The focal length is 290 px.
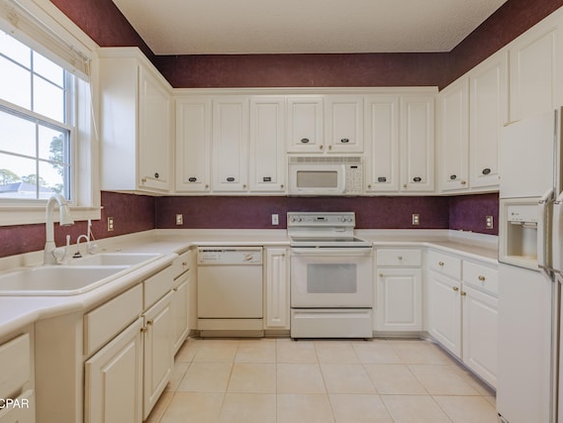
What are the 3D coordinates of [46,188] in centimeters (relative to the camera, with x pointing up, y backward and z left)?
(14, -175, 146)

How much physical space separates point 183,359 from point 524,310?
228 centimetres

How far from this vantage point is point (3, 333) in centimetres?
73

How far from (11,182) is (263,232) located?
2154 millimetres

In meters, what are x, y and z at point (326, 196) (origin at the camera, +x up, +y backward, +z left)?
(0.16, -3.19, -0.49)

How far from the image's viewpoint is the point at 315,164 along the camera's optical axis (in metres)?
2.90

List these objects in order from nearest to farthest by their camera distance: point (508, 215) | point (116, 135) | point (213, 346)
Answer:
1. point (508, 215)
2. point (116, 135)
3. point (213, 346)

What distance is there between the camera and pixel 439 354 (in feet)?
8.02

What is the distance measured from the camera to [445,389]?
1981 mm

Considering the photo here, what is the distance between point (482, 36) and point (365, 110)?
3.81ft

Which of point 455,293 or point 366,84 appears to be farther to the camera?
point 366,84

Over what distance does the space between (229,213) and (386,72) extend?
2.32 metres

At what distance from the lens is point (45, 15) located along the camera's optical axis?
1.57m

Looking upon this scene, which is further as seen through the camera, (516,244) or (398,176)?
(398,176)

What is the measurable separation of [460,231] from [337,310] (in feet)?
5.06

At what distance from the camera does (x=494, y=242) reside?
8.22 ft

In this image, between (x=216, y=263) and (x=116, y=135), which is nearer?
(x=116, y=135)

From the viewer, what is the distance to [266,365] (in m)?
2.24

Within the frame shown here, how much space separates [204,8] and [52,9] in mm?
1144

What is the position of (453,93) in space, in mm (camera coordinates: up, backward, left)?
(1073, -2663, -1563)

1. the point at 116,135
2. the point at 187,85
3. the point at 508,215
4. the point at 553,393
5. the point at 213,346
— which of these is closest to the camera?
the point at 553,393

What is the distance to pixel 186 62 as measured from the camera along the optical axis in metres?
3.14

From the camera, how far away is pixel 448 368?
2.24m
